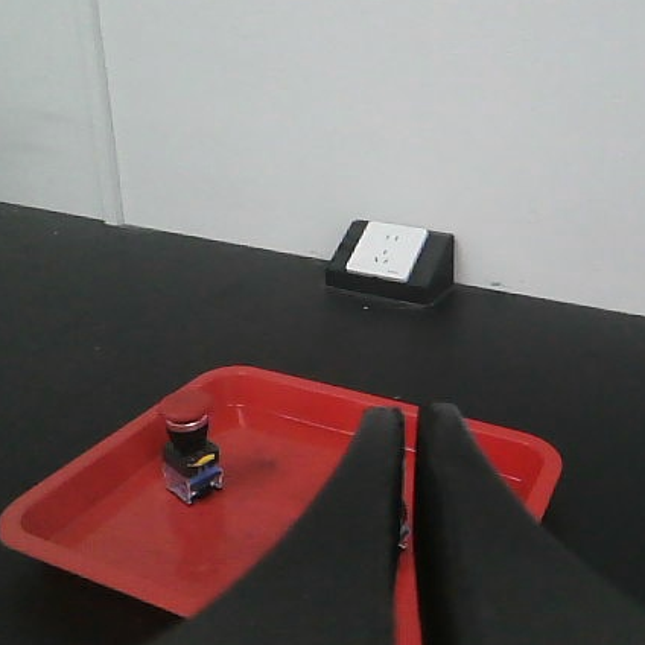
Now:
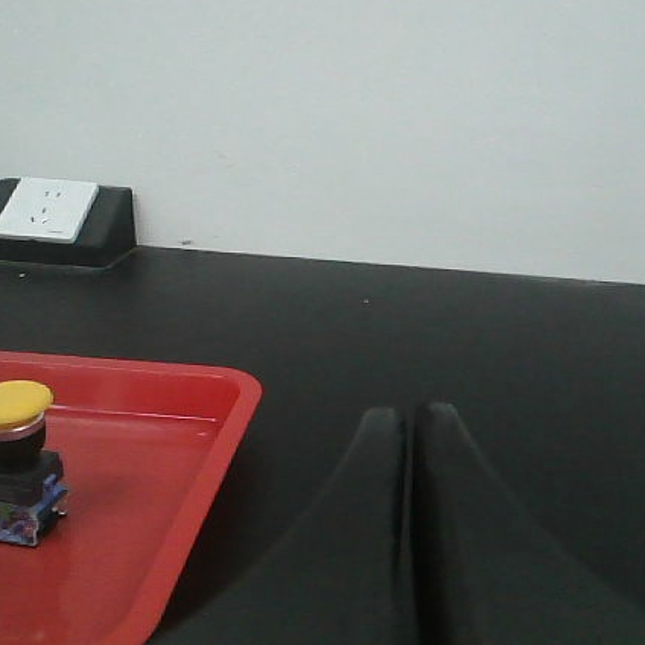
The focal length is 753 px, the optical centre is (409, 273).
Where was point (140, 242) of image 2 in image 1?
[457, 281]
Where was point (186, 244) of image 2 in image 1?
[496, 285]
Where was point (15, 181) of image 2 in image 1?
[364, 224]
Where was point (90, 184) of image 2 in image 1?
[421, 230]
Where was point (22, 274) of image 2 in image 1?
[366, 306]
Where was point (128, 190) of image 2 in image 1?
[451, 236]
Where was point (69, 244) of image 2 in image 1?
[403, 283]
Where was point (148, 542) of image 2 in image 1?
hidden
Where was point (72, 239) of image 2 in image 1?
[405, 279]
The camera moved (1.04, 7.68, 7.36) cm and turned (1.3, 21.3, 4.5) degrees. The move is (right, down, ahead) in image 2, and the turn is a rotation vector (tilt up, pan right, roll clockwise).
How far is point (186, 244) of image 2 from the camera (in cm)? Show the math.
In image 1: (496, 285)
Lens distortion: small
Without the rotation = (496, 285) rotated by (-1.3, -21.3, -4.5) degrees = (213, 307)
Shift in y = 307 - 244 = 63 px
Pixels from centre = 307 - 273 = 34 px
Depth = (focal length · move down - pixels from centre · move ahead) / shift = (753 · 7.68 - 34 · 7.36) / 63 = (5783.04 - 250.24) / 63 = 5532.8 / 63 = 87.8 cm
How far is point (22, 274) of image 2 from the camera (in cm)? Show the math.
In image 1: (366, 306)
Lens distortion: small
Without the rotation = (366, 306) rotated by (-1.3, -21.3, -4.5) degrees = (69, 343)
Shift in y = 343 - 274 = 69 px
Pixels from centre = 343 - 273 = 70 px
Depth = (focal length · move down - pixels from centre · move ahead) / shift = (753 · 7.68 - 70 · 7.36) / 69 = (5783.04 - 515.2) / 69 = 5267.84 / 69 = 76.3 cm
